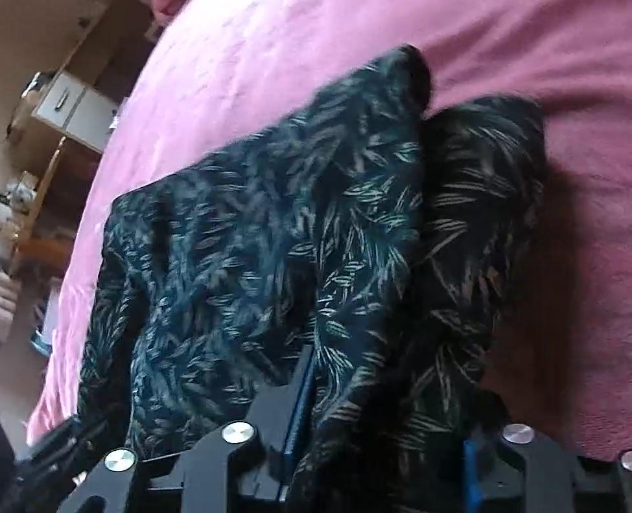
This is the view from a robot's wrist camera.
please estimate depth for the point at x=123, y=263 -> 0.242 m
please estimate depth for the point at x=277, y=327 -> 0.131 m
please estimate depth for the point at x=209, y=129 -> 0.313 m
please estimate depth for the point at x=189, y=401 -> 0.158 m
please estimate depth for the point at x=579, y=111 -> 0.114 m
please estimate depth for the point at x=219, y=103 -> 0.320 m
